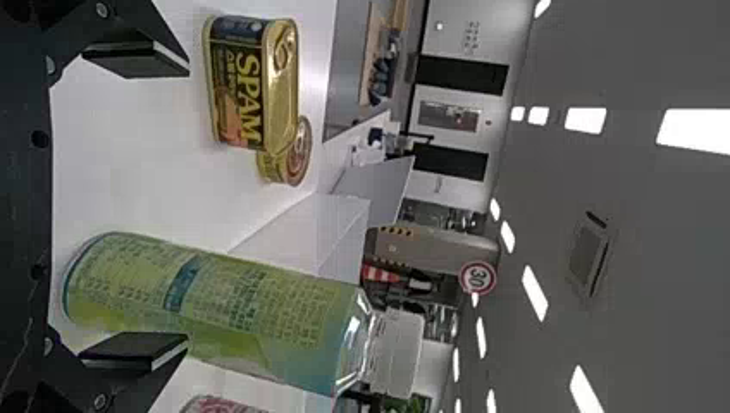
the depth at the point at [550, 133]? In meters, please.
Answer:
6.03 m.
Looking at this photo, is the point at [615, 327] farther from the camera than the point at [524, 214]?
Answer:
No.
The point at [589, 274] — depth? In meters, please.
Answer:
3.71 m.
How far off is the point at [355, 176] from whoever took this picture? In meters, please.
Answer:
1.17 m.
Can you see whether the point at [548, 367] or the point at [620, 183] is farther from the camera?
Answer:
The point at [548, 367].
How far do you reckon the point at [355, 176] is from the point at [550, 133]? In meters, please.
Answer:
5.83 m.
